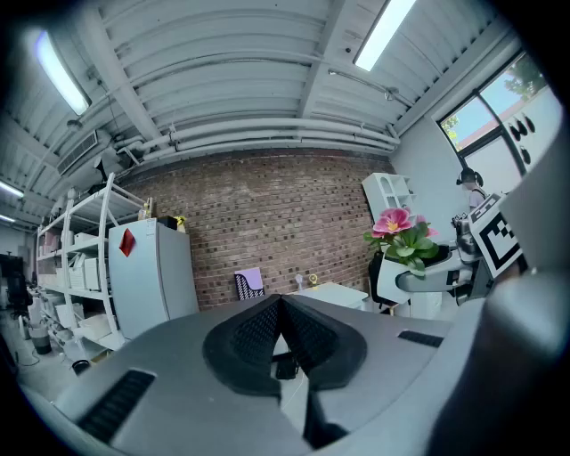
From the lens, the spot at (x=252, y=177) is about 156 cm away.
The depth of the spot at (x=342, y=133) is 168 cm.
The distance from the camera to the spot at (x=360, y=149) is 206 cm.
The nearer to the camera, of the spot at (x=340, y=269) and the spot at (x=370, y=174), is the spot at (x=340, y=269).
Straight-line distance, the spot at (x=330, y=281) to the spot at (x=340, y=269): 20 cm.
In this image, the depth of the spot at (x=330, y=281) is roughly 145 cm.
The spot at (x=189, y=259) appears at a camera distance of 113 cm.
